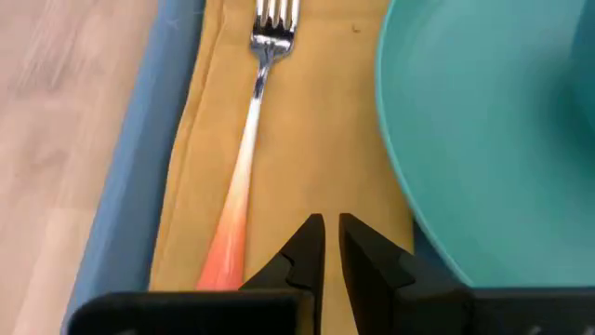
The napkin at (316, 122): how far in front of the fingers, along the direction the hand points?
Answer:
5.4 cm.
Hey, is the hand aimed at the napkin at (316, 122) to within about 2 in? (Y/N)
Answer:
Y.
